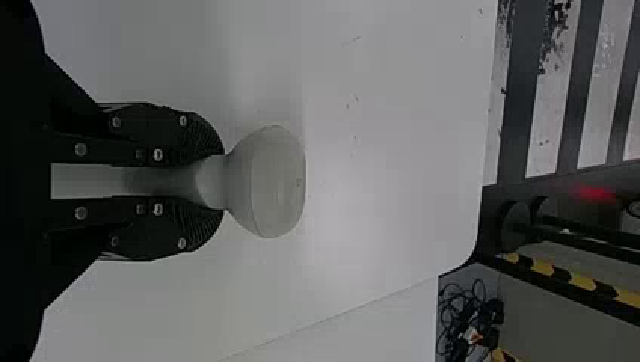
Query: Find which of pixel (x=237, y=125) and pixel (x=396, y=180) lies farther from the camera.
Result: pixel (x=396, y=180)
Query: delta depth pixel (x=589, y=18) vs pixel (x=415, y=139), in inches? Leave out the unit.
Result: 69.8
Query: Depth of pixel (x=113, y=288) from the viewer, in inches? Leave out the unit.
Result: 8.7
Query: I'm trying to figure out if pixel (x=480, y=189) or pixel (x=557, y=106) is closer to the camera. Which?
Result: pixel (x=480, y=189)
